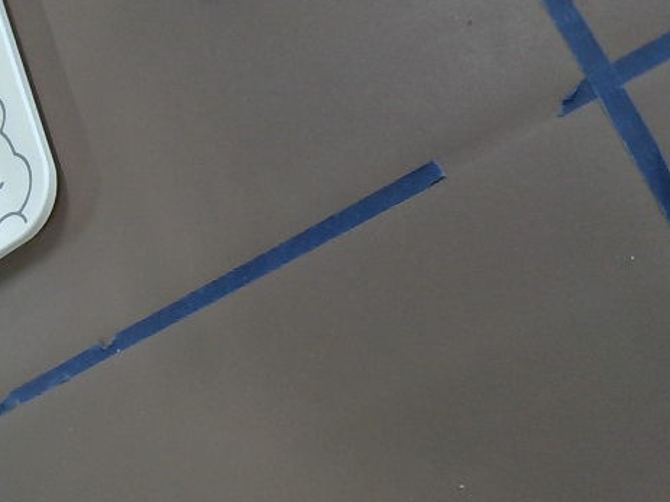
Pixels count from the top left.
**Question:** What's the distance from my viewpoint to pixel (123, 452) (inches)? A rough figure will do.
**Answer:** 13

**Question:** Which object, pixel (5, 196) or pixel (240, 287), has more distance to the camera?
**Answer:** pixel (5, 196)

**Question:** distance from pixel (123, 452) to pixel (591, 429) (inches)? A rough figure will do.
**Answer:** 9

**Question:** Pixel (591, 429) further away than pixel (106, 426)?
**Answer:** nope

